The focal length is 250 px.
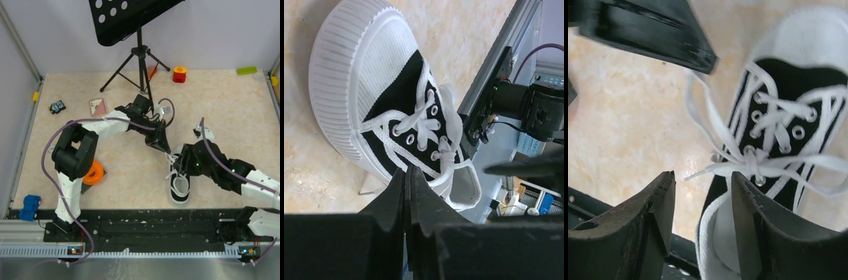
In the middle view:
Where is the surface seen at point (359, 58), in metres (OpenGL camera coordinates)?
(-0.037, 0.047, -0.142)

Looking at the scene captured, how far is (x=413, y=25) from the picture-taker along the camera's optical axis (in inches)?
9.36

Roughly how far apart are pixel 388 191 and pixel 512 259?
7.7 cm

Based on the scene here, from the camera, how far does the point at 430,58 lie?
0.283 metres

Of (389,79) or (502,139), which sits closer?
(389,79)

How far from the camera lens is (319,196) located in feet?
0.665

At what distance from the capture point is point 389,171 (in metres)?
0.209

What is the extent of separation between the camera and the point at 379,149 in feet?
0.613

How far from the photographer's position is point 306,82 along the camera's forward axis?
162 mm

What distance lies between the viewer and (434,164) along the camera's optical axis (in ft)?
0.714

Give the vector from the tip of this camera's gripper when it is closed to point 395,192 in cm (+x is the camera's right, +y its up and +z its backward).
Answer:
(-0.3, -0.2, 4.8)

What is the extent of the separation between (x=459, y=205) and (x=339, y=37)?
203 millimetres

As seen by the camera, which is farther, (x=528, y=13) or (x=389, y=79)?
(x=528, y=13)

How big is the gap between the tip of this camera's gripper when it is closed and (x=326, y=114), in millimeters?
65

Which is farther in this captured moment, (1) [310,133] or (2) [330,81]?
(1) [310,133]

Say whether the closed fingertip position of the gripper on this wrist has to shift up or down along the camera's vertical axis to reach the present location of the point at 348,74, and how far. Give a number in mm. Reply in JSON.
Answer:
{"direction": "up", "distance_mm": 57}

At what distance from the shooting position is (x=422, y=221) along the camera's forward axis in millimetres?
74

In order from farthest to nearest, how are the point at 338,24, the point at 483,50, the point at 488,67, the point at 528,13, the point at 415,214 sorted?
the point at 528,13 → the point at 488,67 → the point at 483,50 → the point at 338,24 → the point at 415,214

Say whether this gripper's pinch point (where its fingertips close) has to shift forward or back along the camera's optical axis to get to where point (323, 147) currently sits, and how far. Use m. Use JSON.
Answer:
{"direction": "forward", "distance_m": 0.042}

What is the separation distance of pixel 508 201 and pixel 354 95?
1.053 meters

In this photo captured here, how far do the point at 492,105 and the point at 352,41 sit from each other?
0.369 metres

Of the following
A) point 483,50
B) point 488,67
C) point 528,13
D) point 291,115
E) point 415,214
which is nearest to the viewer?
point 415,214

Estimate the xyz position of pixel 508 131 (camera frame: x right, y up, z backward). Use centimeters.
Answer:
(24.0, 2.3, -73.8)

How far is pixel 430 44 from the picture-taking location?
0.274 m

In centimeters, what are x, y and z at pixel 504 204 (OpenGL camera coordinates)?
(33.1, -26.8, -106.8)

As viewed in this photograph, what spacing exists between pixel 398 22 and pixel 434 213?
12.6 centimetres

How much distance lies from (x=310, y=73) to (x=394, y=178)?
3.25 inches
